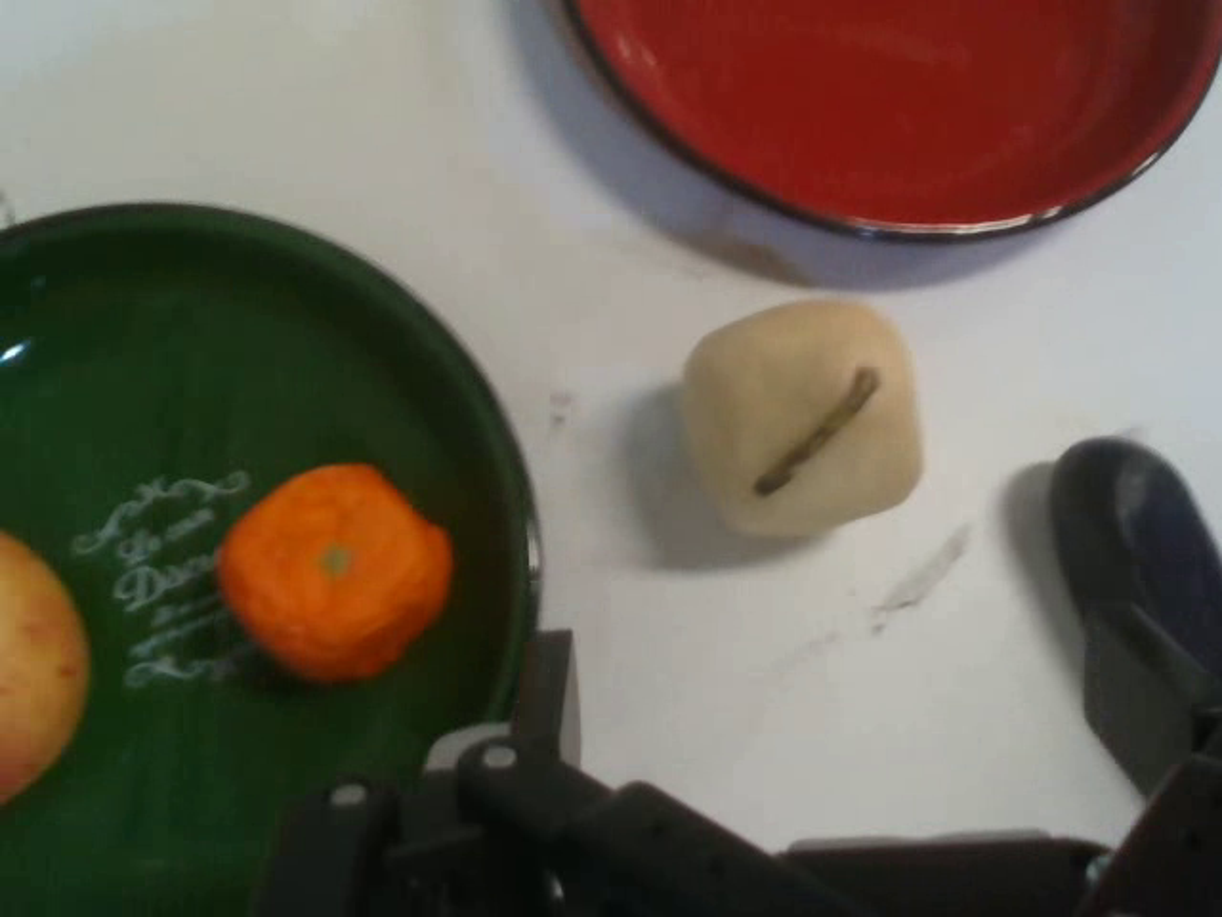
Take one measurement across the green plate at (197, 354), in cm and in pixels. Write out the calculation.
Real span ≈ 18.4 cm
Edge pixels: (268, 222), (268, 843)
Apparent span = 843 - 222 = 621 px
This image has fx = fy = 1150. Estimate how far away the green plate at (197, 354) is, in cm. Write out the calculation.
Depth = focal length · real span / apparent span = 1150 · 18.4 / 621 = 34.1 cm
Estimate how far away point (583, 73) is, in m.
0.409
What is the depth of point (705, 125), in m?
0.391
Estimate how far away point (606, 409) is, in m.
0.381
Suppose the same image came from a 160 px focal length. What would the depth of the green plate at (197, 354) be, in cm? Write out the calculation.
Depth = focal length · real span / apparent span = 160 · 18.4 / 621 = 4.7 cm
